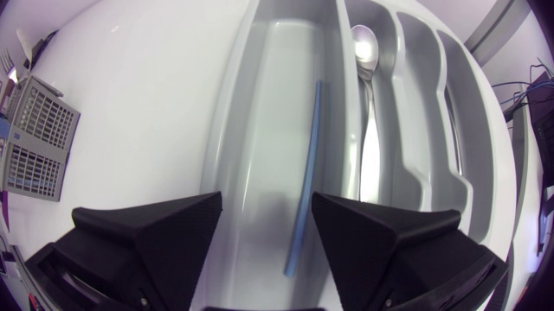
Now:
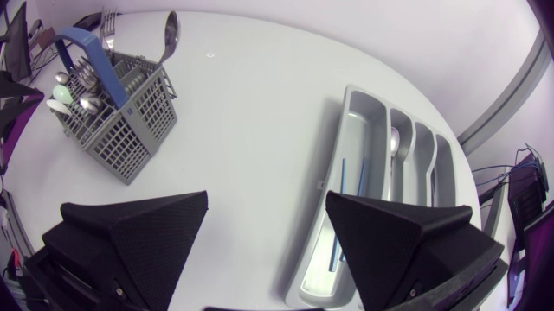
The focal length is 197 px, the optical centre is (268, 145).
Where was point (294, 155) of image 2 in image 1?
[193, 108]
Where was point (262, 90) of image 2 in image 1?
[161, 38]
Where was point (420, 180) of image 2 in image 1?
[428, 101]
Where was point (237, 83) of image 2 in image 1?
[136, 44]
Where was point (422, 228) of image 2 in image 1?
on the gripper
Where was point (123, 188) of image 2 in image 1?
[59, 206]
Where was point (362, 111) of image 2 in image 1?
[299, 13]
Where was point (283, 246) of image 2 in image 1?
hidden
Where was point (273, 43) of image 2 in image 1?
out of view
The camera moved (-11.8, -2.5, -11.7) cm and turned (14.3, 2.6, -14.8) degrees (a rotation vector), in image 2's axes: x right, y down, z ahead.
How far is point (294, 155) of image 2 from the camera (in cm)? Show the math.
Match in image 1: (193, 108)
Lens distortion: small
Without the rotation = (193, 108) rotated by (-14.3, -2.6, 14.8) degrees = (190, 138)
Disparity in x = 190 − 294 = -104 px
Pixels from centre = 190 − 268 = -78 px
Depth = (focal length × move right − pixels from centre × move ahead) / disparity = (197 × (-11.8) − (-78) × (-11.7)) / (-104) = (-2324.6 − 912.6) / (-104) = -3237.2 / (-104) = 31.1 cm
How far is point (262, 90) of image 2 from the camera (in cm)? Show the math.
Match in image 1: (161, 38)
Lens distortion: too large to triangulate
Depth by eye ≈ 37.2 cm
